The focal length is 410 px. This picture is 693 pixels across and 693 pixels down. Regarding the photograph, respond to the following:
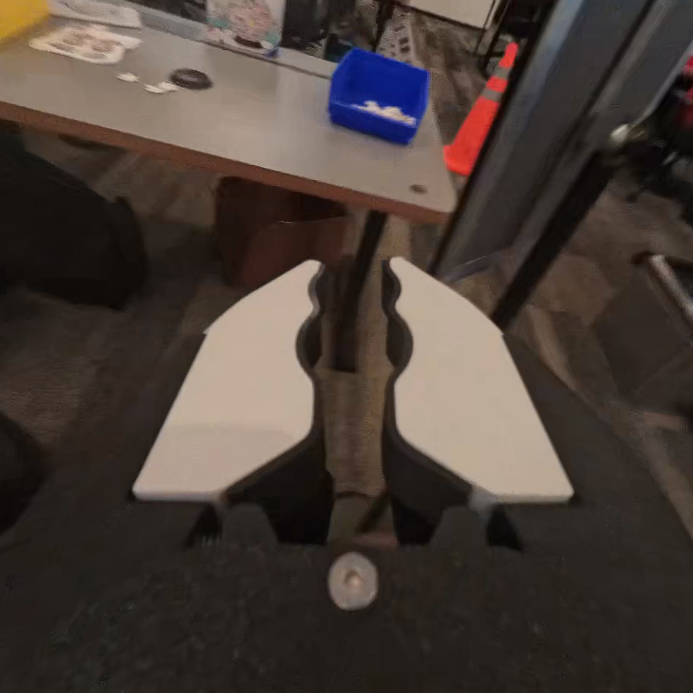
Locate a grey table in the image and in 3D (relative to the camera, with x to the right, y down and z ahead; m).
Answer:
[238, 132], at (-0.210, -0.419, 0.759)

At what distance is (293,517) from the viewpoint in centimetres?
93.5

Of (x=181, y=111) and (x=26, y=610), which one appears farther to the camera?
(x=181, y=111)

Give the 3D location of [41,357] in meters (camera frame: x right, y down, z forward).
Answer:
(-0.798, 0.015, 1.119)

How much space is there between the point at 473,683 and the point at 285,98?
1081 mm

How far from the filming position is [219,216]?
137.0 cm

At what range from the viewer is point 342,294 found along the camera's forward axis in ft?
4.871

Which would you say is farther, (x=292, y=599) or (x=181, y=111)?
(x=181, y=111)

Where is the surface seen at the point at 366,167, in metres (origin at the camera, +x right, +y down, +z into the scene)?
(0.039, -0.364, 0.785)

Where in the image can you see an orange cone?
[483, 116]

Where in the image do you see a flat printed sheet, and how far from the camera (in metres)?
(86, 42), 0.854 metres

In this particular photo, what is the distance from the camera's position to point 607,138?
29.6 centimetres

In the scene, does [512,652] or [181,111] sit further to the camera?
[181,111]

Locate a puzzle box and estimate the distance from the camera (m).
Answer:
[245,2], 0.979 m

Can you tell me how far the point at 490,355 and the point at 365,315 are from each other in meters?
1.397

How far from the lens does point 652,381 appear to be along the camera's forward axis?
1379mm

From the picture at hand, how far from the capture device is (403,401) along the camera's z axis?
7.9 cm

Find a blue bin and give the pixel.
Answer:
(377, 103)

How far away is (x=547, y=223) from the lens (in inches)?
14.73

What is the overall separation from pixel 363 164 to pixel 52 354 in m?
0.958

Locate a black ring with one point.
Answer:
[190, 79]

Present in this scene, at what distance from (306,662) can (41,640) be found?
1.19 inches

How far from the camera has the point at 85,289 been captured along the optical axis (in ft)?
3.871
